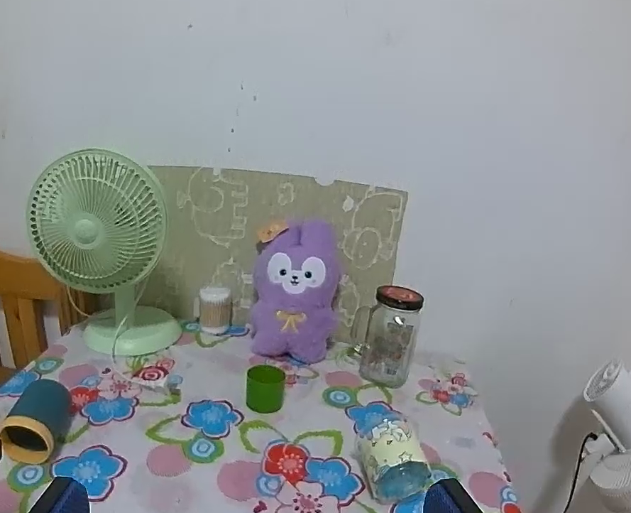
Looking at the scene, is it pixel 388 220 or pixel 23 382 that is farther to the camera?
pixel 388 220

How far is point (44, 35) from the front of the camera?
676 millimetres

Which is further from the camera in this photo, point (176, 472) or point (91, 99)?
point (91, 99)

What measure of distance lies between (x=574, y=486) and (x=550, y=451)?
17.4cm

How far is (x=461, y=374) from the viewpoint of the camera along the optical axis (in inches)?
28.51

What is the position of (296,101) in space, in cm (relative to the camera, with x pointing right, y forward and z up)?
(-2.5, 70.5, 26.2)

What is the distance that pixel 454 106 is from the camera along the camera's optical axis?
2.265 feet

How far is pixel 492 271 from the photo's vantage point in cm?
75.0

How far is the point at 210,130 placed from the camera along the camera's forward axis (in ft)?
2.369

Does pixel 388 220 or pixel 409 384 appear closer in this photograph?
pixel 409 384

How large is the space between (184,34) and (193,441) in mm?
660

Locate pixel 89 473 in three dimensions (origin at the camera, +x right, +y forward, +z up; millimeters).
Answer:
(-239, 376, -223)

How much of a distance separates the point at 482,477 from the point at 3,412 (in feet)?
2.063

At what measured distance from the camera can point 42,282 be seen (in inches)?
29.67

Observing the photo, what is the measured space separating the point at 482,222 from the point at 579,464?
480mm

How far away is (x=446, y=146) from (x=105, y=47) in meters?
0.626

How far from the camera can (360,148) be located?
0.718 meters

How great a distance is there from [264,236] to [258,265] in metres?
0.050

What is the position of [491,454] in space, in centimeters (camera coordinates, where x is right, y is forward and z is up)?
(24.6, 51.0, -24.8)

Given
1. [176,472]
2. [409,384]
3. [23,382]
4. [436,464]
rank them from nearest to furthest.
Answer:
1. [176,472]
2. [436,464]
3. [23,382]
4. [409,384]

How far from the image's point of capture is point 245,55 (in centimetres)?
68.9

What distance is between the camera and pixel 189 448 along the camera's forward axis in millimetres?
449

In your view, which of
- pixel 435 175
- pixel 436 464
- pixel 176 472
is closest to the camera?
pixel 176 472
